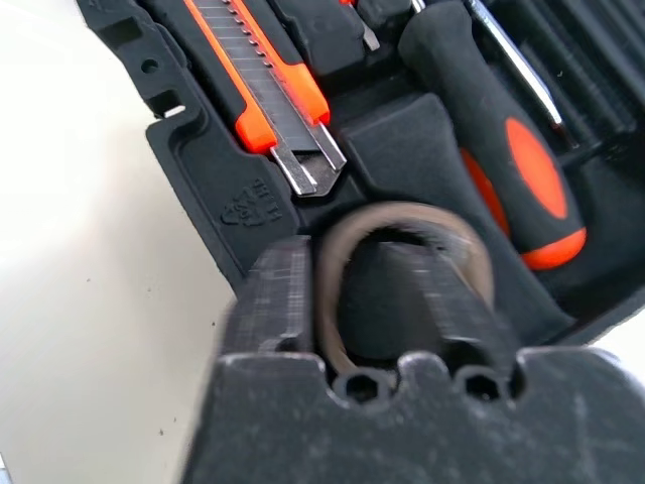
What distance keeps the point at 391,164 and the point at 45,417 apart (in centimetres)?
13.1

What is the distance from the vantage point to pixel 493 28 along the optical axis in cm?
14.2

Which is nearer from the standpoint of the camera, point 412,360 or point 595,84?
point 412,360

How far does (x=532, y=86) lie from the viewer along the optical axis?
0.137 m

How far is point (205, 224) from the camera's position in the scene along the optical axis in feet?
0.358

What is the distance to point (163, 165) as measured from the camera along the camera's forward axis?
0.362 feet

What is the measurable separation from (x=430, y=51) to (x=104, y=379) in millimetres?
148

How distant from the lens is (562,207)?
0.121 metres

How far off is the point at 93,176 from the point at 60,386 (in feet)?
0.230

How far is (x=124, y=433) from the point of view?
0.398ft

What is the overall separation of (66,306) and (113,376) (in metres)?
0.028

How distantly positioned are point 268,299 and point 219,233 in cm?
5.1

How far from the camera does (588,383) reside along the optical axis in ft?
0.139

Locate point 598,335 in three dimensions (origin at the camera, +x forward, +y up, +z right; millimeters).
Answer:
(108, -26, 75)

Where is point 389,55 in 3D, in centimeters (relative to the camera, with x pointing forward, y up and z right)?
(13.9, 6.3, 2.4)

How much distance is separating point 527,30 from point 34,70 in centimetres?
18.2

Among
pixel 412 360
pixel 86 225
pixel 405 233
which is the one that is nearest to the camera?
pixel 412 360

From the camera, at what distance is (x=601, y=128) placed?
0.138 m

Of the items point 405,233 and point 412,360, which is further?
point 405,233

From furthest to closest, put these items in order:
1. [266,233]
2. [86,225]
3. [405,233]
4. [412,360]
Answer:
[86,225]
[266,233]
[405,233]
[412,360]

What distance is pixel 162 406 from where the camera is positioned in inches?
4.88

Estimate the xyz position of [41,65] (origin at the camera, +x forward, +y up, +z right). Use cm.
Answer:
(14.9, 6.5, -10.5)

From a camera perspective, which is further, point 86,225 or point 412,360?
point 86,225
